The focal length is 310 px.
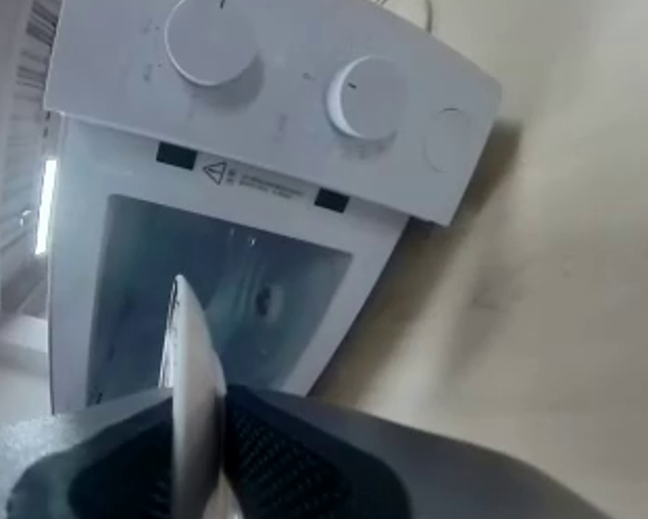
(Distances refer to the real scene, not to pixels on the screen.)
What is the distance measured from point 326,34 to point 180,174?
10.2cm

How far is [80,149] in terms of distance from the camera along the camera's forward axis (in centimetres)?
12.1

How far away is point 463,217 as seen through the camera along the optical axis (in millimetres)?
217

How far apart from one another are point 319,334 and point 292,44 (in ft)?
0.687

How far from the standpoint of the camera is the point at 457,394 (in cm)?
19.3

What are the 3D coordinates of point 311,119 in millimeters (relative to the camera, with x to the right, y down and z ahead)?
(-3, -64, 142)

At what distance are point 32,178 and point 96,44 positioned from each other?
4582mm

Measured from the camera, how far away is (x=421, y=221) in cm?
24.9

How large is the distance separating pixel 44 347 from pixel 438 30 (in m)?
3.624

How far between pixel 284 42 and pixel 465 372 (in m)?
0.201

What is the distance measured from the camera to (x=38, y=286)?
2971 millimetres

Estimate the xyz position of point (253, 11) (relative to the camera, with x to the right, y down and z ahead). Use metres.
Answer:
(-0.022, -0.102, 0.107)

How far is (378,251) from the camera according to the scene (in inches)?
9.37

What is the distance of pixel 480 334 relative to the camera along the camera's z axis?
19.1 cm

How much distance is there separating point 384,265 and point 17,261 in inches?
182.51

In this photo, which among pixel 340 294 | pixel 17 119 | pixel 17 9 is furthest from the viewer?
pixel 17 119

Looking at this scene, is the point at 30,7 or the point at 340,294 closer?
the point at 340,294

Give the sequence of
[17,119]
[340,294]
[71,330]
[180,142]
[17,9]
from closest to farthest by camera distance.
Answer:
[180,142] < [71,330] < [340,294] < [17,9] < [17,119]

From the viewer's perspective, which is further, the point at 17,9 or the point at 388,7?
the point at 17,9

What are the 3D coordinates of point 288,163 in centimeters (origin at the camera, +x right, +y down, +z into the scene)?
(-1.6, -4.6, 14.9)

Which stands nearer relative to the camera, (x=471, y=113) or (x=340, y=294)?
(x=471, y=113)

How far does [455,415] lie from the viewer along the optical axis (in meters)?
0.190

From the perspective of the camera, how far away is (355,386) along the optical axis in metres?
0.273
